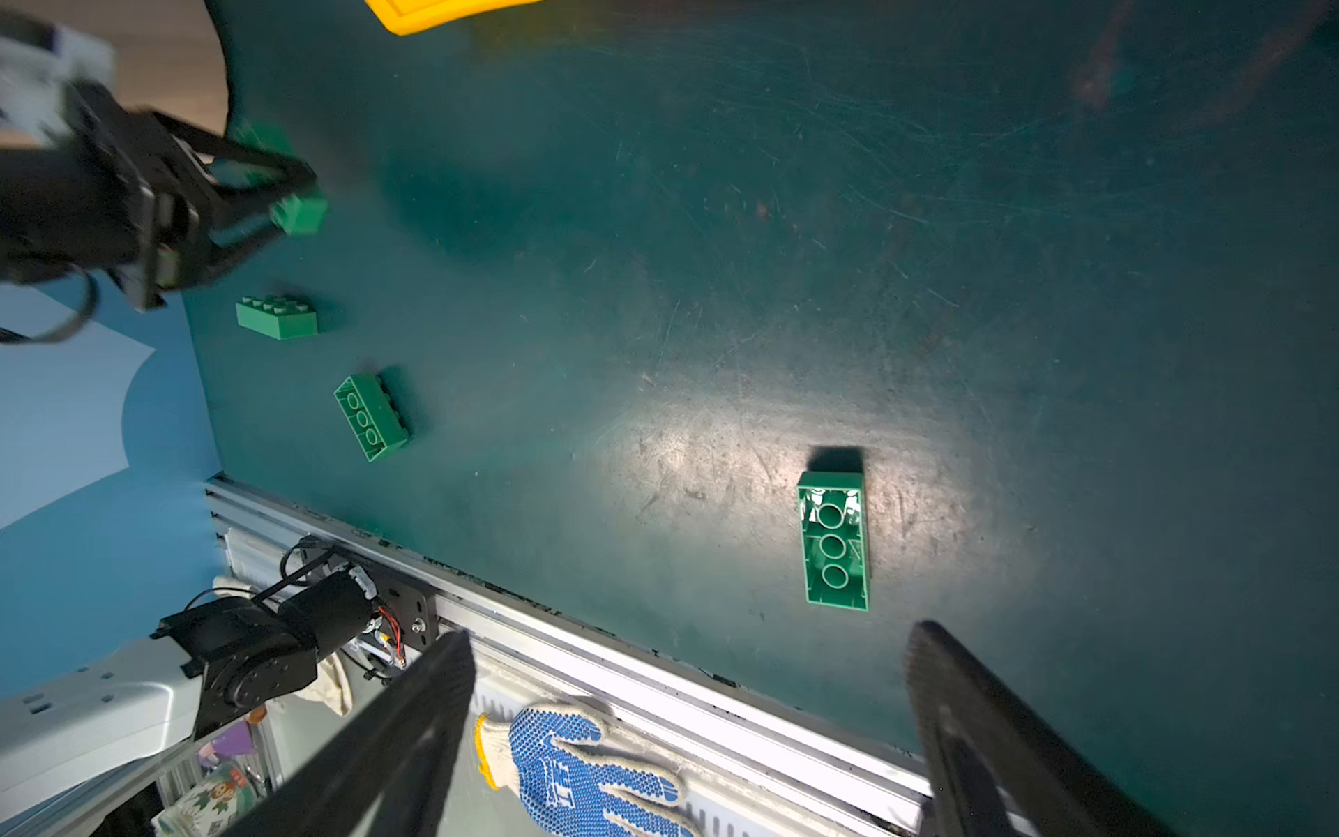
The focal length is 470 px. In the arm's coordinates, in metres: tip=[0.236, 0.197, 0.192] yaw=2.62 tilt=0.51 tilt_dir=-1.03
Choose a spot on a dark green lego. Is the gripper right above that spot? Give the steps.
Dark green lego: at (830, 492)
Going straight down, the gripper lands at: (812, 413)
Gap right in the image ≈ 0.014 m
Gap up in the image ≈ -0.035 m
Image right, in the arm's axes = (cos(yaw), sin(yaw)) = (cos(2.62), sin(2.62)) = (-0.867, 0.498)
Image up, in the arm's axes = (-sin(yaw), cos(yaw)) = (-0.498, -0.867)
Move = gap right × image right + gap up × image up = 0.014 × (-0.867, 0.498) + (-0.035) × (-0.498, -0.867) = (0.005, 0.037) m
Target = tip + move = (0.236, 0.197) + (0.005, 0.037) = (0.241, 0.234) m
Length of the move = √(0.005² + 0.037²) = 0.037 m
Lined up (within 0.02 m)? 0.037 ≥ 0.02, so no
